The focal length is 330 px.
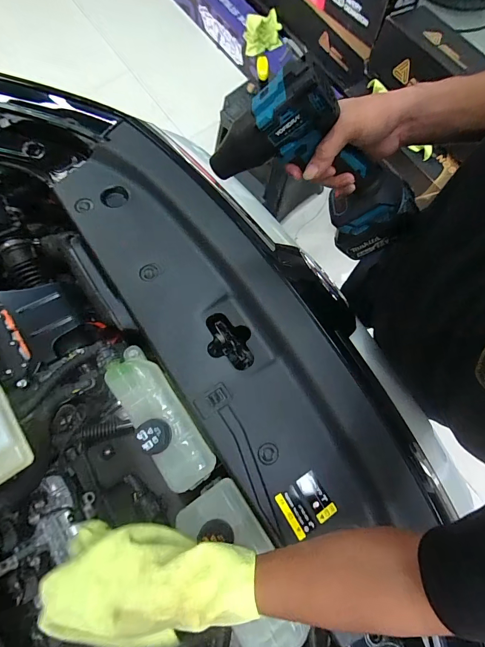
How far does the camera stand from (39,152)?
68.5 centimetres

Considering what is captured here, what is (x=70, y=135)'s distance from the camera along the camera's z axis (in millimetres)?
664

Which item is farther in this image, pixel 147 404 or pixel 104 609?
pixel 147 404

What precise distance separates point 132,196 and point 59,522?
605mm

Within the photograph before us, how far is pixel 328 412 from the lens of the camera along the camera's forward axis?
527mm

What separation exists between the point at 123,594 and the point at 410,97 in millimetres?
604

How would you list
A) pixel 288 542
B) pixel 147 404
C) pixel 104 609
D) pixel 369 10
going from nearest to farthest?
pixel 104 609 < pixel 288 542 < pixel 147 404 < pixel 369 10

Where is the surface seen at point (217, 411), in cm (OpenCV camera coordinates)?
(-3.4, 13.4, 52.2)

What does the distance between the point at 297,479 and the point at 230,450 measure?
0.361 ft

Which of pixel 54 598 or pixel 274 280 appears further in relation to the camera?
pixel 274 280

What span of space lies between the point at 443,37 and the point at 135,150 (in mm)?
1212

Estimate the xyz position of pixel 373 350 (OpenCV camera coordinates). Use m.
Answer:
(0.254, 0.050, 0.613)

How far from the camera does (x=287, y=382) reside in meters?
0.544

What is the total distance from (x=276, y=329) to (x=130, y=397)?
0.886ft

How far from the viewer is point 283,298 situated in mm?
573

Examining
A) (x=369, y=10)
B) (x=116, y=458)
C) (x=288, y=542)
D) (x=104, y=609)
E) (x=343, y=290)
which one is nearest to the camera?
(x=104, y=609)

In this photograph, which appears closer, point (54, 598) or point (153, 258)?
point (54, 598)

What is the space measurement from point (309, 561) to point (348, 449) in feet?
0.630

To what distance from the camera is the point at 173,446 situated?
562mm

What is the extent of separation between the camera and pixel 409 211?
39.5cm

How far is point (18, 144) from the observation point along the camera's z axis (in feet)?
2.229

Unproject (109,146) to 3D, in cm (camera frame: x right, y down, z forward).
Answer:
(-25.0, -34.0, 64.9)

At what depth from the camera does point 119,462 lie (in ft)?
2.130
